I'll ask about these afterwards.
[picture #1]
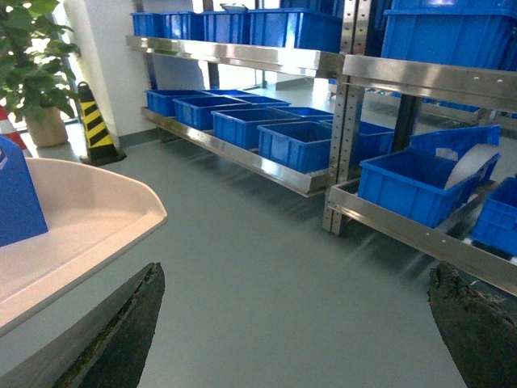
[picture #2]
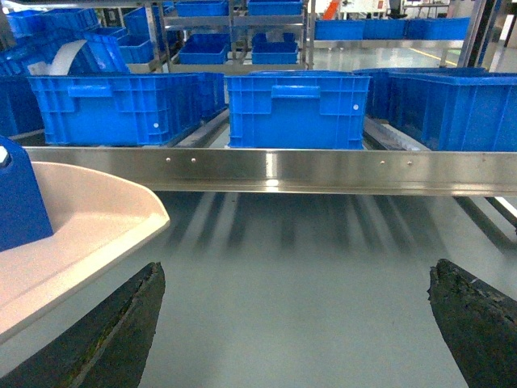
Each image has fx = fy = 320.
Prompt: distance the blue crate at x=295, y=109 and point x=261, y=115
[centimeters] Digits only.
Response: 8

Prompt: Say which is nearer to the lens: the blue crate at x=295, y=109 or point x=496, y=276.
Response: blue crate at x=295, y=109

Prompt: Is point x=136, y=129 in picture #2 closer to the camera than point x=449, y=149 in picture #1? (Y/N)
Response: Y

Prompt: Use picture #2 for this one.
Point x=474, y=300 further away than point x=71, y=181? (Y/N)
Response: N

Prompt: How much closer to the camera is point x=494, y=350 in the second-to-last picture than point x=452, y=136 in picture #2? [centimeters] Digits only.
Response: 63

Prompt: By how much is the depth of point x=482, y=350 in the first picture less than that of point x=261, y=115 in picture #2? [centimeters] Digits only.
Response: 66

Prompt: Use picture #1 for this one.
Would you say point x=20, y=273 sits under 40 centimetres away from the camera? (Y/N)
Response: Y

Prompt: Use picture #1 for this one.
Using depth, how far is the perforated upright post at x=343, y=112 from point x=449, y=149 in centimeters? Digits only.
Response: 60

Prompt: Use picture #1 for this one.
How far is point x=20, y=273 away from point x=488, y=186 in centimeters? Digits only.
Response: 193

